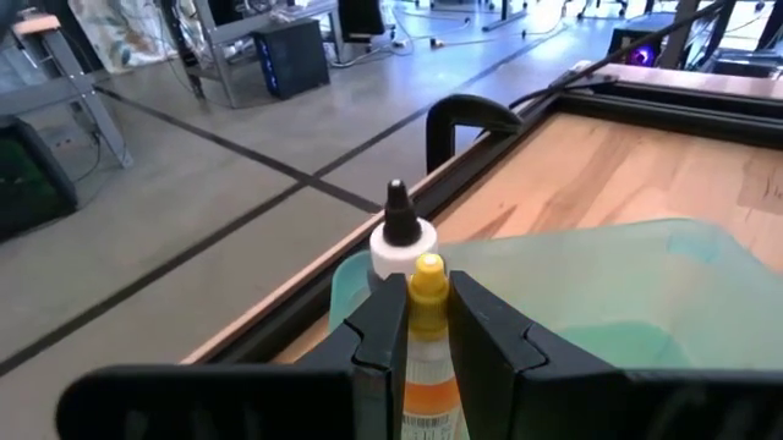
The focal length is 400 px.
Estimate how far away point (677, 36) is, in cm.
131.0
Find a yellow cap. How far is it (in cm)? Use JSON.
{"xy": [428, 282], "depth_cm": 9.5}
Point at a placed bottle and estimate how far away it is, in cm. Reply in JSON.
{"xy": [431, 407], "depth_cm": 10.8}
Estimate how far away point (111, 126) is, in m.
2.329
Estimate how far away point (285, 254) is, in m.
1.575
